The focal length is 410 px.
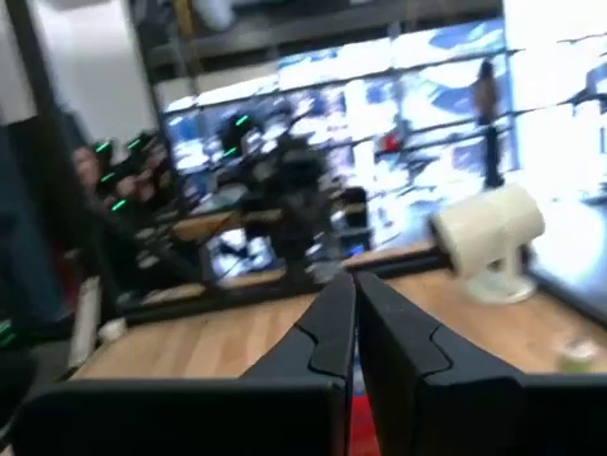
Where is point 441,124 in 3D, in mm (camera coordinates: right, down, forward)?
(1442, -1071, 4216)

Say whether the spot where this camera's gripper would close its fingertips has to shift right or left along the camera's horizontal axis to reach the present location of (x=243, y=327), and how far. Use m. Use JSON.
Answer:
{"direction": "left", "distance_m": 0.114}

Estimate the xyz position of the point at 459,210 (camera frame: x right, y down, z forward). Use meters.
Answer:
(0.229, -0.025, 0.594)

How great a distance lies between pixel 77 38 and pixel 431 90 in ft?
10.799

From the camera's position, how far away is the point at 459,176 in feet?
14.156

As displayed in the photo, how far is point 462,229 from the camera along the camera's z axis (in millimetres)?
577

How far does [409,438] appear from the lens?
65mm

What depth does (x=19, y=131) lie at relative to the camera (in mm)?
3319

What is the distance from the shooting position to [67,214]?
73.7 centimetres

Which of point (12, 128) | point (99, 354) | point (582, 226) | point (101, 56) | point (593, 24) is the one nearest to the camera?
point (99, 354)

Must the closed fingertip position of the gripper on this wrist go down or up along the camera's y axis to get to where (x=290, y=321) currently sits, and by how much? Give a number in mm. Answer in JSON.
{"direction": "down", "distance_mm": 135}

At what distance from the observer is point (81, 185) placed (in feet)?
2.392

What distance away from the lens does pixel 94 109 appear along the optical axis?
12.054 feet

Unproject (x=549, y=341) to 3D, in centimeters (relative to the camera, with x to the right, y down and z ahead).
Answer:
(29.8, 13.7, 48.4)

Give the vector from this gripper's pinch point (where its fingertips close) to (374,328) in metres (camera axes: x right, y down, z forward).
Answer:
(-0.001, 0.003, -0.026)

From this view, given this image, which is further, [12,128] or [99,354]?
[12,128]

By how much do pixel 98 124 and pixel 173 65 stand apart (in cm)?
86.0

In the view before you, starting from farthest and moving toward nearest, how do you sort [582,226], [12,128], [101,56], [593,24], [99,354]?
1. [593,24]
2. [101,56]
3. [12,128]
4. [582,226]
5. [99,354]

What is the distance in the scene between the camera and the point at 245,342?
639mm

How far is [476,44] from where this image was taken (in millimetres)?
4054

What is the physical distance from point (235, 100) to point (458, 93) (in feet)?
7.454

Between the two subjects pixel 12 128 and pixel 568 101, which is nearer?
pixel 12 128

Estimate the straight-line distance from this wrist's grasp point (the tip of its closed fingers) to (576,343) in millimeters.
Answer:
418

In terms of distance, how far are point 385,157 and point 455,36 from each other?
4.546 ft

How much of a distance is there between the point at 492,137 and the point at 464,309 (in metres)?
4.087

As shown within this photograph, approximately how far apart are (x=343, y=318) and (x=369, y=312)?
11 millimetres

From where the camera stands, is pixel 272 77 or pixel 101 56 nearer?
pixel 101 56
